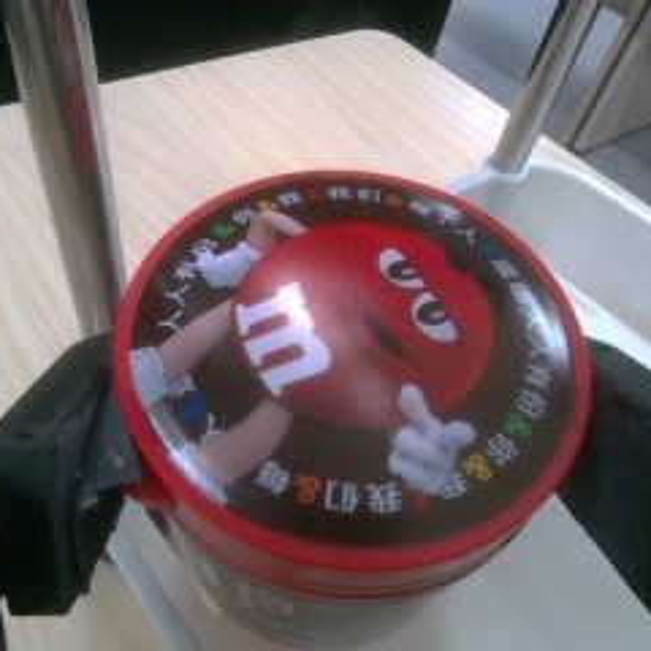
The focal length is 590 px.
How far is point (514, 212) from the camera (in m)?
0.234
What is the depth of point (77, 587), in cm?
7.3
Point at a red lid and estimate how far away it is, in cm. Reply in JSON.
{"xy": [351, 367], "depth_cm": 7.8}
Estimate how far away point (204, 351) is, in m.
0.079
